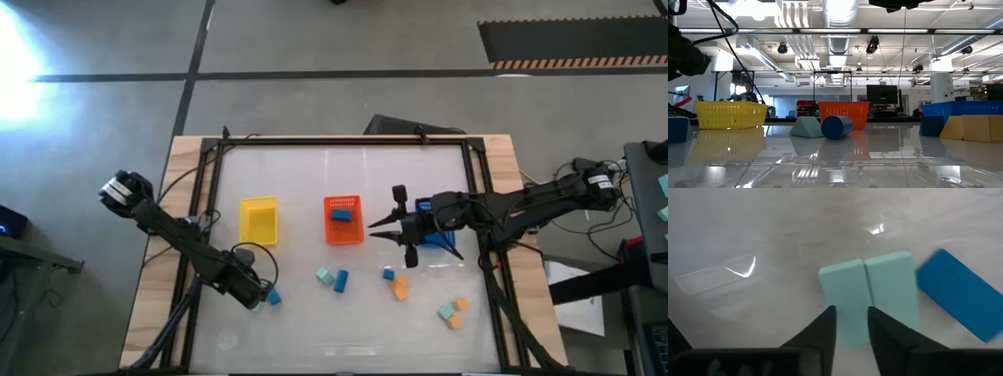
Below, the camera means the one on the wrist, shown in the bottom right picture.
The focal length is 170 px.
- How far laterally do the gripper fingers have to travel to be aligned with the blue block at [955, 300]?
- Right: 0.082 metres.
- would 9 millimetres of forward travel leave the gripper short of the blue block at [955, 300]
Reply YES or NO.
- YES.
